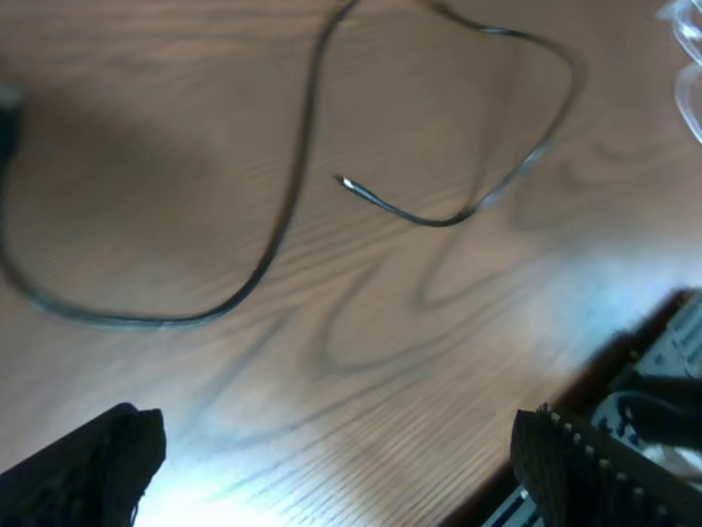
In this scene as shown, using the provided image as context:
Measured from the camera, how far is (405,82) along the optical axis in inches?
16.12

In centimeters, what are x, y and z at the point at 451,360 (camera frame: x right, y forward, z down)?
(8.1, 38.5, 7.9)

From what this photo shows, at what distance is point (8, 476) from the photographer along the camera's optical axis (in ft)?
0.21

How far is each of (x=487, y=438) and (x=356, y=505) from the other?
0.13 meters

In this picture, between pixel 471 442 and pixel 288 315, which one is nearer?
pixel 288 315

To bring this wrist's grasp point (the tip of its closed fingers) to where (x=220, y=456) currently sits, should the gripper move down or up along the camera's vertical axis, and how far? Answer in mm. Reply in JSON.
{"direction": "down", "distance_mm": 84}

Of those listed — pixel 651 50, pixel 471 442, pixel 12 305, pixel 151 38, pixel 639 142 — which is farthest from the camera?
pixel 651 50

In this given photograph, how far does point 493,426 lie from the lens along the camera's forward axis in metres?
0.40

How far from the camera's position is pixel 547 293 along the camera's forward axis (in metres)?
0.46

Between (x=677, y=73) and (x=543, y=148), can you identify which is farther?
(x=677, y=73)

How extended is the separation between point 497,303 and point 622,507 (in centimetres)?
36.4

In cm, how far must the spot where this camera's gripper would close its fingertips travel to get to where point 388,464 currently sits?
27.3

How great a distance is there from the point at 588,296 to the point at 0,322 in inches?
19.24

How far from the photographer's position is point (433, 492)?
0.36 m

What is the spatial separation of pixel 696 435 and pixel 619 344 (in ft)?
0.42

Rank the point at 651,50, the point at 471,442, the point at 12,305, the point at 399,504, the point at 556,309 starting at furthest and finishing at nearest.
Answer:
the point at 651,50 → the point at 556,309 → the point at 471,442 → the point at 399,504 → the point at 12,305

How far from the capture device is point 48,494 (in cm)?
6.5

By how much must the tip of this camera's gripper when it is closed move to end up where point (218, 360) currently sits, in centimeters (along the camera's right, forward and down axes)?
(-8.0, 20.1, 2.7)

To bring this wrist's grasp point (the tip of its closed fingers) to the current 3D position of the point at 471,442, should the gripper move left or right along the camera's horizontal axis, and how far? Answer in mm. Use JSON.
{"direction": "right", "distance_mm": 100}

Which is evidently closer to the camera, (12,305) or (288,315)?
(12,305)

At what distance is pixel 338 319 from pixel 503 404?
173mm

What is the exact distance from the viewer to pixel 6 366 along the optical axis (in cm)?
24.1

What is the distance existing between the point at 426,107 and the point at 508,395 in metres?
0.26

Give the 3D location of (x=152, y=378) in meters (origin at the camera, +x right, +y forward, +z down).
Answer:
(-0.116, 0.275, 0.067)

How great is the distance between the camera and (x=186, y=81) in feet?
1.03

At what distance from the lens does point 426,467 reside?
1.176 feet

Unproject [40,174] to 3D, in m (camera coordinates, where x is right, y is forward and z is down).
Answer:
(-0.176, 0.263, -0.050)
